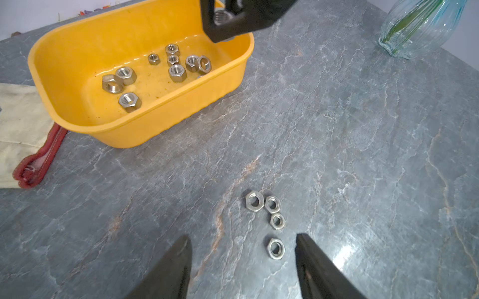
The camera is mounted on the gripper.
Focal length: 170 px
the yellow box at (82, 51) approach-axis distance ahead of gripper ... 19.7 centimeters
the nut at (112, 82) approach-axis distance ahead of gripper ... 18.8 centimeters
Image vertical correction to aim the fingers at the yellow box ... Up
